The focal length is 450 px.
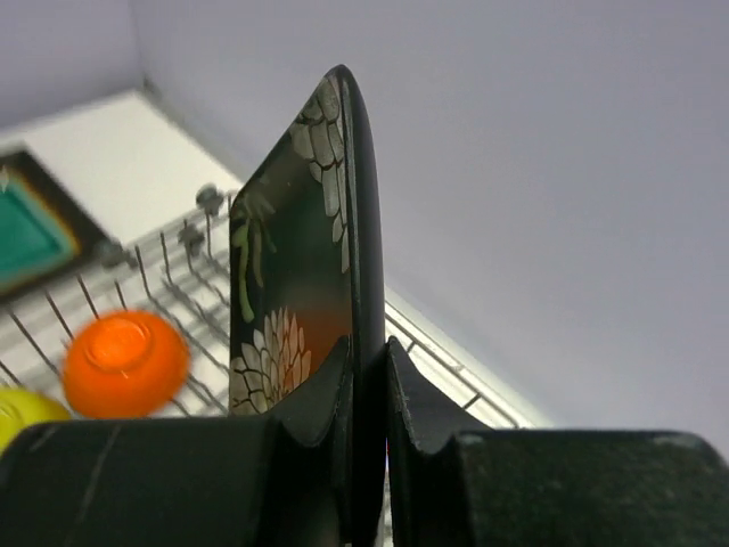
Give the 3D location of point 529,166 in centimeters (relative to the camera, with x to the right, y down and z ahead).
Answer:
(14.4, -10.5, 41.3)

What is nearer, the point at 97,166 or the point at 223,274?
the point at 223,274

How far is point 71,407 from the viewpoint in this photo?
0.418 meters

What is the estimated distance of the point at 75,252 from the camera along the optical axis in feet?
1.650

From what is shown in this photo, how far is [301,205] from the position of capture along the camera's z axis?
176 mm

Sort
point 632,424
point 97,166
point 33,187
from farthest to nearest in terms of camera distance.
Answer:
point 97,166 → point 33,187 → point 632,424

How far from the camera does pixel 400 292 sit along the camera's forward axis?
1.987ft

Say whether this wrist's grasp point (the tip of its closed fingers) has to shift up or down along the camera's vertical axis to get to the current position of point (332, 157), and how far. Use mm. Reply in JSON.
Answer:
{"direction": "up", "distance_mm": 58}

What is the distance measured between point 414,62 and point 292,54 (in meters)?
0.168

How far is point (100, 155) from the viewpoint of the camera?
2.008 ft

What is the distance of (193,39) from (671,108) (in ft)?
1.920

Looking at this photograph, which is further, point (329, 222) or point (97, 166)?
point (97, 166)

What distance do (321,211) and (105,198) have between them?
53.4cm

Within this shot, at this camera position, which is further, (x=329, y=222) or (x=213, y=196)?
(x=213, y=196)

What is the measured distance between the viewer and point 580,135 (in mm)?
370

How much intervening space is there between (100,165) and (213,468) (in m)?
0.693

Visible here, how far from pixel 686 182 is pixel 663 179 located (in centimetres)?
1.6

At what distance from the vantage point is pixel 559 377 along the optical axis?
0.527 metres

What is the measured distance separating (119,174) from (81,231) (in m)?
0.118

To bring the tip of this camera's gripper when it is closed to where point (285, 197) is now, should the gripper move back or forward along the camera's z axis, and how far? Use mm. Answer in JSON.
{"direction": "forward", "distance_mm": 42}

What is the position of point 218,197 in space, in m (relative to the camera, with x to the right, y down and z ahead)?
(-0.176, -0.094, 0.506)

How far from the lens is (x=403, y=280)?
0.601m

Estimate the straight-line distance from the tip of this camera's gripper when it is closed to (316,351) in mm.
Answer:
31

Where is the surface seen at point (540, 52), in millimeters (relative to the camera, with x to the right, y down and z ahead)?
(133, -182, 355)

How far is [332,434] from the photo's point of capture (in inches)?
2.96

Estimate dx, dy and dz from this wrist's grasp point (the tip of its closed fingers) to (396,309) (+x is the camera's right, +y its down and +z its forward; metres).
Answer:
(0.032, 0.020, 0.438)

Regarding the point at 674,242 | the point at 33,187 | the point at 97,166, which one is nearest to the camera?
the point at 674,242
